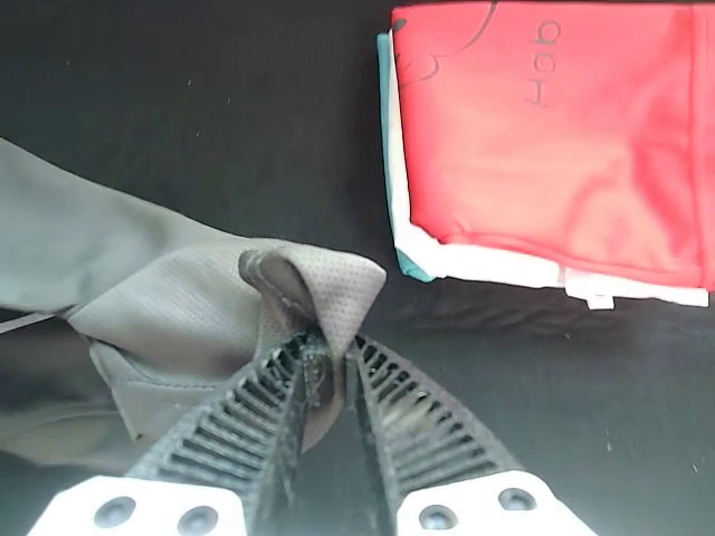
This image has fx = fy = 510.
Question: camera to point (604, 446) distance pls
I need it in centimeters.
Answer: 26.0 centimeters or so.

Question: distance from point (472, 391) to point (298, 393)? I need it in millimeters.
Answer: Looks like 191 millimeters.

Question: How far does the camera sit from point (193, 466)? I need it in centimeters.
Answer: 6.7 centimeters.

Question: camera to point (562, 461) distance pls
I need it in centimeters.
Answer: 25.6 centimeters, roughly.

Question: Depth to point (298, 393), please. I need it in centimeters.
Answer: I'd say 9.0 centimeters.

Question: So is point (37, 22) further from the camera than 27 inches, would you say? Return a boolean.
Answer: False

